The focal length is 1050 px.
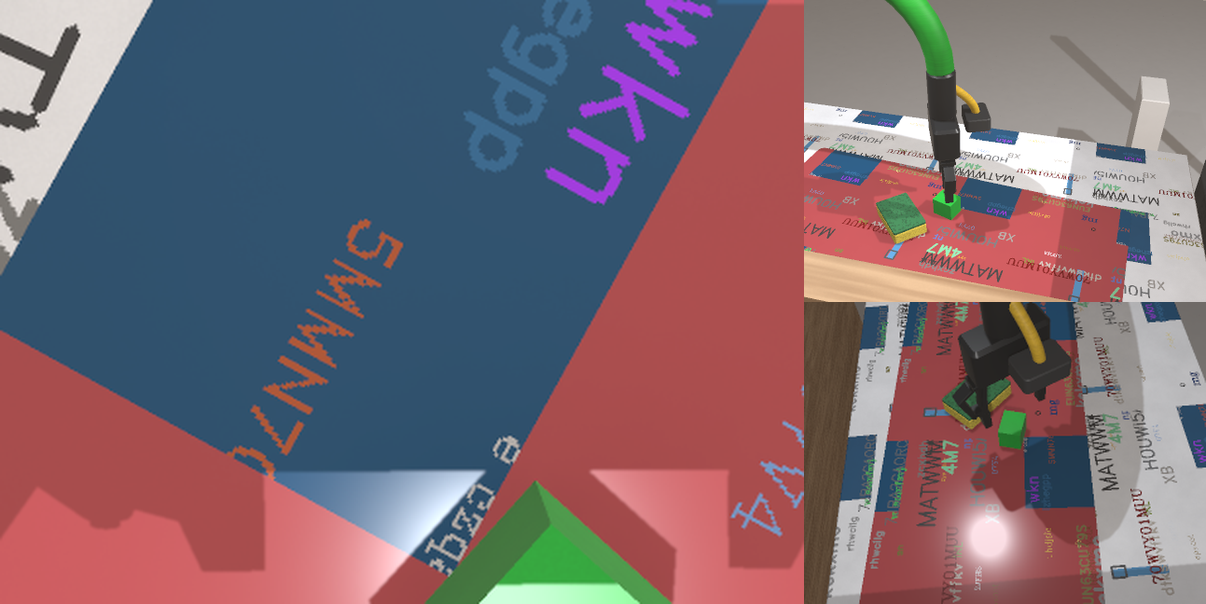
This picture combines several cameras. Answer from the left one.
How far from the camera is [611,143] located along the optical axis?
179 mm

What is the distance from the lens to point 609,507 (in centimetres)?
17.9

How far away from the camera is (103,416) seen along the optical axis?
18.4 cm

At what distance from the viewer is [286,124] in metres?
0.18

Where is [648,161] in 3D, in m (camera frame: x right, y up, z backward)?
(0.042, 0.024, -0.178)

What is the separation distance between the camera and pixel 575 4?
0.18 meters

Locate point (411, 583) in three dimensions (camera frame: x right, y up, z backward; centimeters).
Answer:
(0.2, -4.8, -18.1)

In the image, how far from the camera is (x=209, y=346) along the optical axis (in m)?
0.18

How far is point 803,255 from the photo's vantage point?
0.18m

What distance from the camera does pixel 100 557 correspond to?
18.5 cm

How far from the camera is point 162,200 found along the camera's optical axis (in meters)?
0.18
